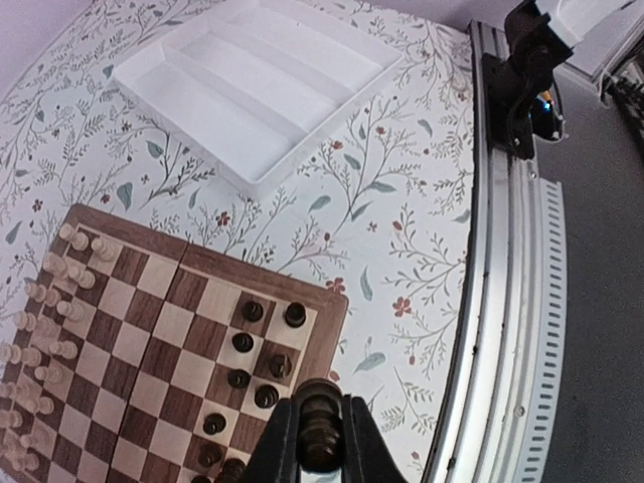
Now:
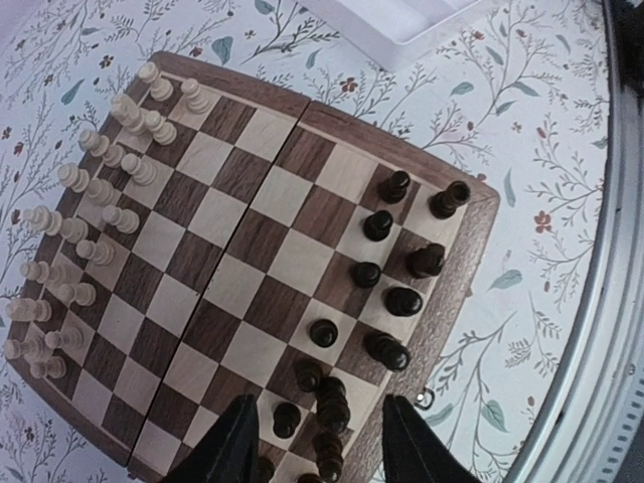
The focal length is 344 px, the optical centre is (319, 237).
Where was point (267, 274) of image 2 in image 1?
[170, 383]
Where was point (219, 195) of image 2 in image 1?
[130, 327]
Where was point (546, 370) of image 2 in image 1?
[425, 428]
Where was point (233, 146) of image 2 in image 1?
[136, 288]
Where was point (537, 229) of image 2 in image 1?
[397, 314]
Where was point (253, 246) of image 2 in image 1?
[158, 364]
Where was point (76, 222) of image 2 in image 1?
[32, 351]
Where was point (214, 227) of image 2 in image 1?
[130, 352]
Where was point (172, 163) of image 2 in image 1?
[95, 303]
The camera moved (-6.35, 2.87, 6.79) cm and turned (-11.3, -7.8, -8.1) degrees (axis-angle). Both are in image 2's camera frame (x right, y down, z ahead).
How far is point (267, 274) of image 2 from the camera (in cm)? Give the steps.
In image 1: (170, 383)
Lens distortion: too large to triangulate
Depth ≈ 19.7 cm
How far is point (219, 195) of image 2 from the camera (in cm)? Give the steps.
In image 1: (130, 327)
Lens distortion: too large to triangulate
Depth ≈ 20.6 cm
